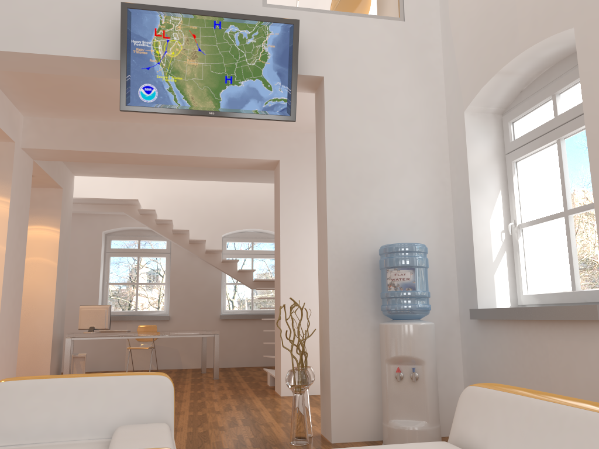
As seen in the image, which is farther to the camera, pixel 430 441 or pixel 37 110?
pixel 37 110

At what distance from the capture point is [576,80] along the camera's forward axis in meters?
3.51

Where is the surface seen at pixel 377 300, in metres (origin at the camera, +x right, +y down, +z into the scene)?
(0.63, 0.62, 4.21)

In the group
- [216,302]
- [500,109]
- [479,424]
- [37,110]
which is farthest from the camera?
[216,302]

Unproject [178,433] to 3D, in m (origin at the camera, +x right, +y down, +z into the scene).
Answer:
(-1.01, 1.75, 4.35)

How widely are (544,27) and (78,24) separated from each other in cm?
345

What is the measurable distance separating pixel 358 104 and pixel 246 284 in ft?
19.2

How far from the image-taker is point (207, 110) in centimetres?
414

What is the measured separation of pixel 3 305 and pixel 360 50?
472 cm

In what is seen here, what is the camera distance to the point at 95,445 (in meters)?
2.48

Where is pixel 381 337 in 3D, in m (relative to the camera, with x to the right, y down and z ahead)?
(0.62, 0.85, 3.90)

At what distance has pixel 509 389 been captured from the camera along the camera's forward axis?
2.06m

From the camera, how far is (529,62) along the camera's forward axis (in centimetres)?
372

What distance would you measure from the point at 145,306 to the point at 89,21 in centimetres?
875

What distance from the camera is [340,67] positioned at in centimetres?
452

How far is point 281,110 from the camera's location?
4.26m

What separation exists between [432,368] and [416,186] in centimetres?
154

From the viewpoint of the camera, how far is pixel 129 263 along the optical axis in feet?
39.6

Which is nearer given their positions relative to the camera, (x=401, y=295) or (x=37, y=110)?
(x=401, y=295)

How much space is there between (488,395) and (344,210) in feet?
7.76

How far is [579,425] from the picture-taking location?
5.30 feet

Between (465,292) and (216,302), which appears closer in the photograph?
(465,292)

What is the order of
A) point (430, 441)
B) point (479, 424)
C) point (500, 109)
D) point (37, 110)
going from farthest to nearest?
point (37, 110) > point (500, 109) > point (430, 441) > point (479, 424)
